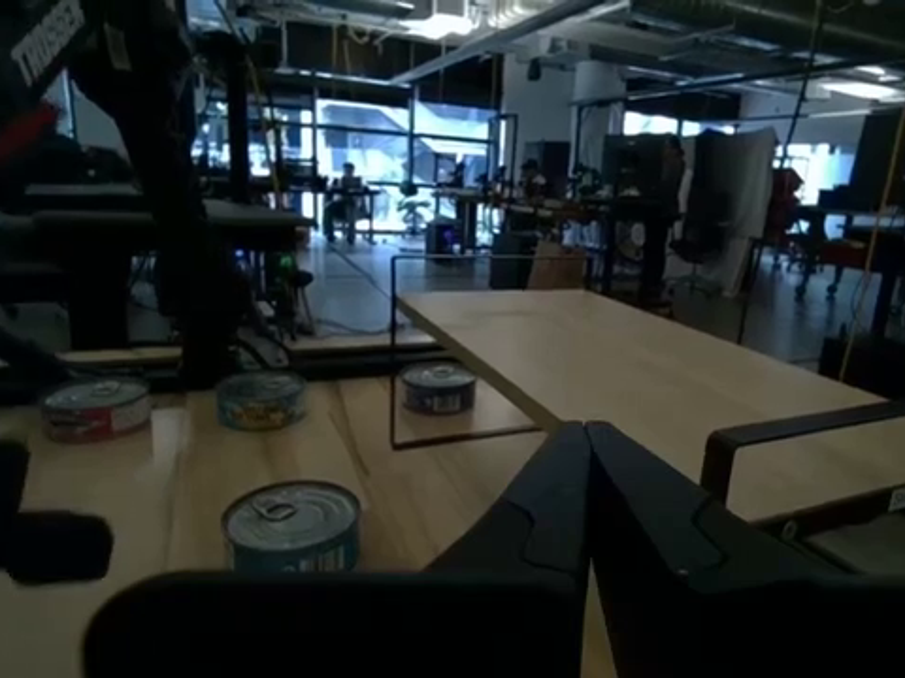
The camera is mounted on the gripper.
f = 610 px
fingers to the can @ column 289, row 524 forward along the approach axis: 22.3cm
the can @ column 289, row 524 alignment move from the gripper axis: left 15.9cm; down 18.6cm
